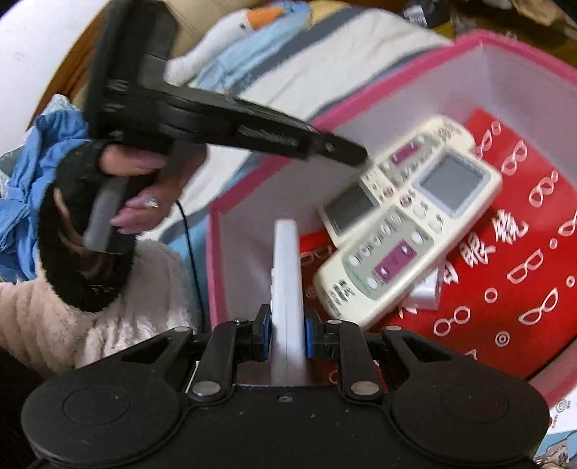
Query: Which object has the greater depth, the white remote at pixel <287, 274> or the spot at <95, 336>? Reply in plain English.
Result: Seen from the camera, of the white remote at pixel <287, 274> and the spot at <95, 336> the further one is the spot at <95, 336>.
Query: Of the spot at <189, 350> and the spot at <316, 25>, which is a longer way from the camera? Reply in plain English.
Result: Of the spot at <189, 350> and the spot at <316, 25>, the one with the larger depth is the spot at <316, 25>.
Query: Farther one, the spot at <279, 377> or the spot at <124, 171>? Reply in plain English.
Result: Between the spot at <279, 377> and the spot at <124, 171>, the greater distance from the camera belongs to the spot at <124, 171>.
Query: depth of the spot at <229, 366>
Give it in cm. Reply in plain English.
Result: The spot at <229, 366> sits 6.5 centimetres from the camera.
Query: So how far is the white remote at pixel <287, 274> from the spot at <124, 171> (cm)? Reply in plain English.
Result: The direct distance between the white remote at pixel <287, 274> and the spot at <124, 171> works out to 12.0 centimetres.
Query: Please compute the straight-line distance between the spot at <229, 366> and the spot at <316, 25>. Give it in cm. Reply in plain English.
Result: In the real scene, the spot at <229, 366> and the spot at <316, 25> are separated by 80.2 centimetres, point to point.
Query: Can you tell how far the spot at <464, 337> is from the camera (cm)? Reply in plain English.
Result: In camera coordinates, the spot at <464, 337> has a depth of 12.9 centimetres.
